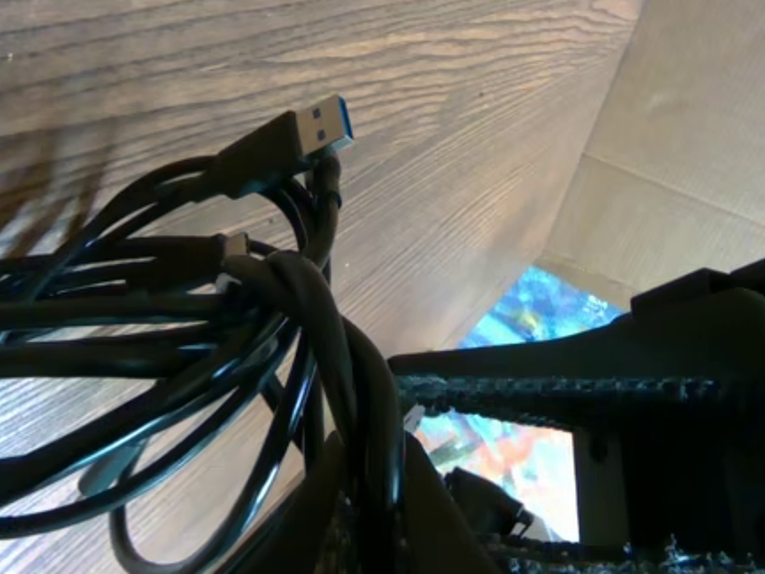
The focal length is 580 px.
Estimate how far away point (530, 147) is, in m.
0.598
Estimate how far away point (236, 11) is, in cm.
19.5
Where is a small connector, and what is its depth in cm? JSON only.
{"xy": [323, 119], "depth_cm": 14.1}
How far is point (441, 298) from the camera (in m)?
0.570
